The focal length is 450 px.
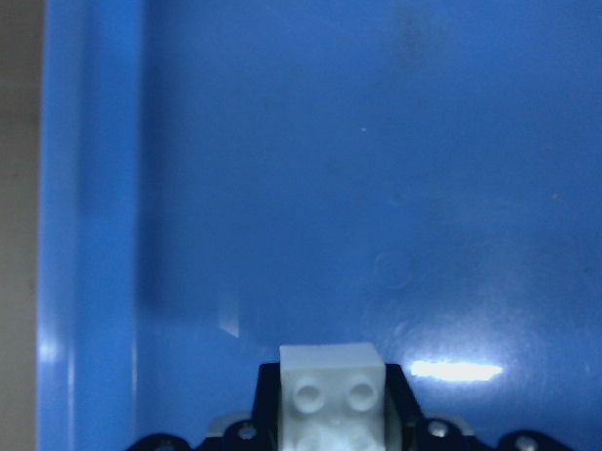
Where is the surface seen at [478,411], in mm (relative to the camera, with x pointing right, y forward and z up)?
(81, 208, -85)

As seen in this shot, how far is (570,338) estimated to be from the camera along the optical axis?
20.6 centimetres

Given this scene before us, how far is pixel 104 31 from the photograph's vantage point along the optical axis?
0.617ft

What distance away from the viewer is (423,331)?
0.680ft

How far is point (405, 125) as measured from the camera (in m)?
0.205

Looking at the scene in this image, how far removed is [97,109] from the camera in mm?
186

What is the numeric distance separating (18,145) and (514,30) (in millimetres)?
232

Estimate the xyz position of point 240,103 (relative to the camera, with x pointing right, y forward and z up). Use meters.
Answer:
(-0.028, 0.207, 0.056)

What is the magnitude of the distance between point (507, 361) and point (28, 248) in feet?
0.746

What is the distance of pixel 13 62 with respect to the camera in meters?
0.209

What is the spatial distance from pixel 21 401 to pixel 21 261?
67 mm

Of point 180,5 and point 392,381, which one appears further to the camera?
point 180,5

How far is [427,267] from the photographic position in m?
0.206

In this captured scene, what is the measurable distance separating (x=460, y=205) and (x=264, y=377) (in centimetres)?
12.0

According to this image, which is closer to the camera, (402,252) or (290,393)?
(290,393)

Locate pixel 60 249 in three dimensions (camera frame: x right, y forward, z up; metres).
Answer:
(-0.092, 0.172, -0.009)

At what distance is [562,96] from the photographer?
202 millimetres

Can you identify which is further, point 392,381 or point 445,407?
point 445,407

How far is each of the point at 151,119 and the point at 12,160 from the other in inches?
2.72

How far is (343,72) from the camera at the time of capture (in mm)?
205

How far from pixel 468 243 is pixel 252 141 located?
0.108m
